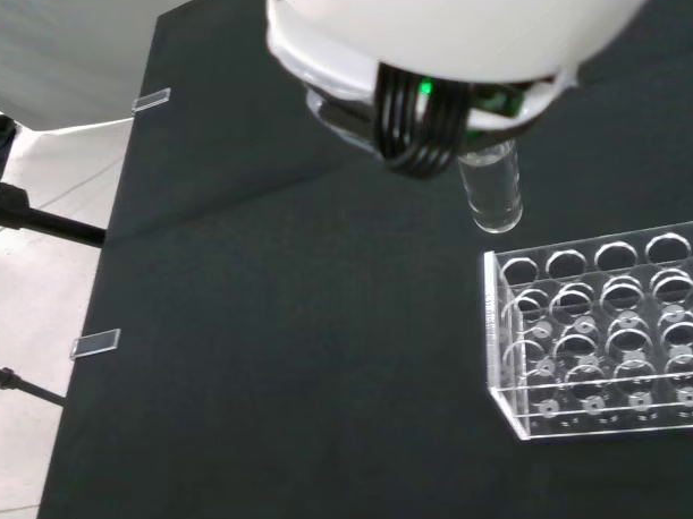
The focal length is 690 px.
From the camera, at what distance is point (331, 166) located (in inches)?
22.31

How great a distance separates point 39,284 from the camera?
1814 mm

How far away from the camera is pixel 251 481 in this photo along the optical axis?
44.3cm

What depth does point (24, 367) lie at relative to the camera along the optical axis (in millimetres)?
1671

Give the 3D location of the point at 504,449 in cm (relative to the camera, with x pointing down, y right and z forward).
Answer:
(10.6, 8.8, 38.8)

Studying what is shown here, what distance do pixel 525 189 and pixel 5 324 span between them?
5.446ft

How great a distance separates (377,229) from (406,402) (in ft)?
0.457

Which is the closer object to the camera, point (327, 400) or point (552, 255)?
point (552, 255)

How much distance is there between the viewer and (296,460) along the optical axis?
43.7 centimetres

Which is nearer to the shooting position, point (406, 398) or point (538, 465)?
point (538, 465)

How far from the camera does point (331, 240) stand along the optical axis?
20.61 inches

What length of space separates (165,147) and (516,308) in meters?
0.400

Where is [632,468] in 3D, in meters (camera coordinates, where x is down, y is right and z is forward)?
(0.107, 0.146, 0.356)

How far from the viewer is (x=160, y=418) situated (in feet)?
1.641

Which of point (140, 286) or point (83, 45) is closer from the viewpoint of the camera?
point (140, 286)

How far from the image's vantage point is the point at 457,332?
0.438 metres

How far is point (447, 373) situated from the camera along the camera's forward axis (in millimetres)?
426

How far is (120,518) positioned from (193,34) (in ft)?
1.687

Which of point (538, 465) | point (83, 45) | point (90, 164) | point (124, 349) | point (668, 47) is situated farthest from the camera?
point (90, 164)

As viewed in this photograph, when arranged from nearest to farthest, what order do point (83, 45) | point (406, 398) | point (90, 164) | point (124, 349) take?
1. point (406, 398)
2. point (124, 349)
3. point (83, 45)
4. point (90, 164)

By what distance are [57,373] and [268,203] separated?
1.239 metres

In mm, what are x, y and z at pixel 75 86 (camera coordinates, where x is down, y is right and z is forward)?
(-455, -711, 1846)

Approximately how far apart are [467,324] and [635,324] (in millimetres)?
98
